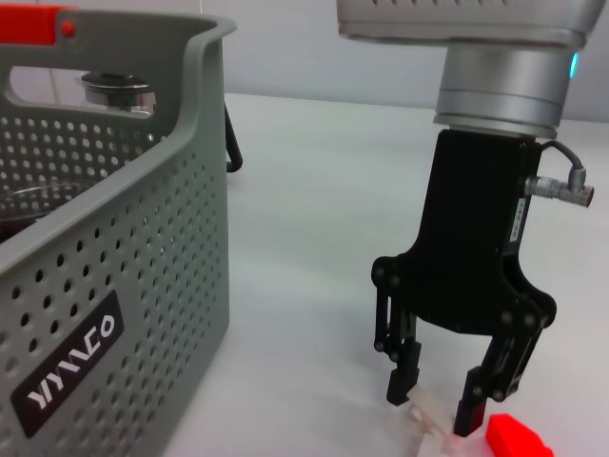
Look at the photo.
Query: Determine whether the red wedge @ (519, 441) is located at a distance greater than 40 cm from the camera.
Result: No.
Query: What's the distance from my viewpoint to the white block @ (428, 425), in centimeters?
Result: Approximately 30.9 cm.
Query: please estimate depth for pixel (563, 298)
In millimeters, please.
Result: Approximately 409 mm.
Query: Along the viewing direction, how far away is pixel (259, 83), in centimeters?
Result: Approximately 87.2 cm.
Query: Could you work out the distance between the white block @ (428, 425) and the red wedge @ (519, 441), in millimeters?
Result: Approximately 46 mm.
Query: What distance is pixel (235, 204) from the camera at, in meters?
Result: Approximately 0.544 m.
